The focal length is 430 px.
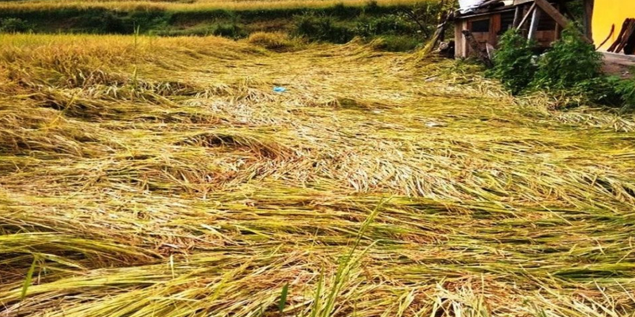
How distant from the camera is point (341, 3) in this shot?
1899 cm

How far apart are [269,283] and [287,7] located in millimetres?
19642

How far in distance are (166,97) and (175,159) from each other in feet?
6.90

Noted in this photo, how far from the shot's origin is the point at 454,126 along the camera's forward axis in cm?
350

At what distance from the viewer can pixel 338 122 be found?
3640 mm

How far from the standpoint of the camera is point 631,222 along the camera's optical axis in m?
1.85

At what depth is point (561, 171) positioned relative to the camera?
2.36 m

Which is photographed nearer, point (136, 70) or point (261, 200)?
point (261, 200)

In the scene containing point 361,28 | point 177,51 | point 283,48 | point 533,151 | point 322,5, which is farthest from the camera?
point 322,5

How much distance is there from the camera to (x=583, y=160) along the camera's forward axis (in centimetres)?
250

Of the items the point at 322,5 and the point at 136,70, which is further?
the point at 322,5

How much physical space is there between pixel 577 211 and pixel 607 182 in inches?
16.7

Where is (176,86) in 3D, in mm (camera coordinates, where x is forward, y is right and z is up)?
(4832, -1573, 807)

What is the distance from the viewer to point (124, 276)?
1.40 m

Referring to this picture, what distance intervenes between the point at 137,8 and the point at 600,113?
22.4 m

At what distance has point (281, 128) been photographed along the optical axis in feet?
11.1

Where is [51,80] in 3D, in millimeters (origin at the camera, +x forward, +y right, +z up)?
(4186, -2566, 757)

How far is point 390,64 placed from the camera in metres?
7.73

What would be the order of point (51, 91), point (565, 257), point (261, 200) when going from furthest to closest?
point (51, 91) > point (261, 200) > point (565, 257)

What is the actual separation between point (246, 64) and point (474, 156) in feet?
18.3

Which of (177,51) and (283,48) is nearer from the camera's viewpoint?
(177,51)

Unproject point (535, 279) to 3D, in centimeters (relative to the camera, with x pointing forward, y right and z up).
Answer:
(144, 73, -41)

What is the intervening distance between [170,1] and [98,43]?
2162cm
